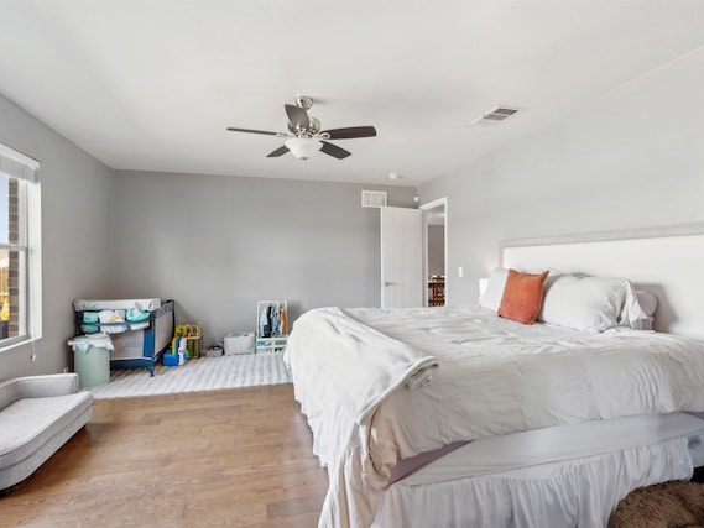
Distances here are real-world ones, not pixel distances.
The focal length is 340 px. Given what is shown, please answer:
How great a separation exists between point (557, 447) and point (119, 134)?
4.29m

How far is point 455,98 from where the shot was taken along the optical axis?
262 centimetres

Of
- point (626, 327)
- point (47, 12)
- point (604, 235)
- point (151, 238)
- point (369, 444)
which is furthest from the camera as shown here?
point (151, 238)

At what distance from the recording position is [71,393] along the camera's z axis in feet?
8.77

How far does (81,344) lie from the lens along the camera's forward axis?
3474 millimetres

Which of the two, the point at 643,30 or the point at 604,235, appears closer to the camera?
the point at 643,30

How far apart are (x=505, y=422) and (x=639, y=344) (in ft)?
3.12

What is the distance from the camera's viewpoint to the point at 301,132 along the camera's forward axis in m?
2.49

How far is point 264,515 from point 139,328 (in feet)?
9.22

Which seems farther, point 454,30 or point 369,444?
point 454,30

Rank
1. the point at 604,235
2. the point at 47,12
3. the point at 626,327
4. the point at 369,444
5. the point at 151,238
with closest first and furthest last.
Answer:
the point at 369,444
the point at 47,12
the point at 626,327
the point at 604,235
the point at 151,238

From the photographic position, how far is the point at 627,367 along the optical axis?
1.64 m

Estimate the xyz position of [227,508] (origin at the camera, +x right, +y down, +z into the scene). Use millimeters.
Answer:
(-642, 1258, 1761)

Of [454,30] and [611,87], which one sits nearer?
[454,30]

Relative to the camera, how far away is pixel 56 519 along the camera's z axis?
169cm

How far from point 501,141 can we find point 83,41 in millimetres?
3466

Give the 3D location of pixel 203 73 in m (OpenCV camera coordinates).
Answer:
(-0.99, -1.28, 2.29)

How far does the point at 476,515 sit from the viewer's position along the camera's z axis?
1418 mm

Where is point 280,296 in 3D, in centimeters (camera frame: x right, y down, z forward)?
(-110, 49, 523)

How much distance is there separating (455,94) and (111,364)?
4327mm

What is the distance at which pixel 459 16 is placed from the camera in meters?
1.76

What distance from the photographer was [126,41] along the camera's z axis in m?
1.96

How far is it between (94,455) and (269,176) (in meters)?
3.84
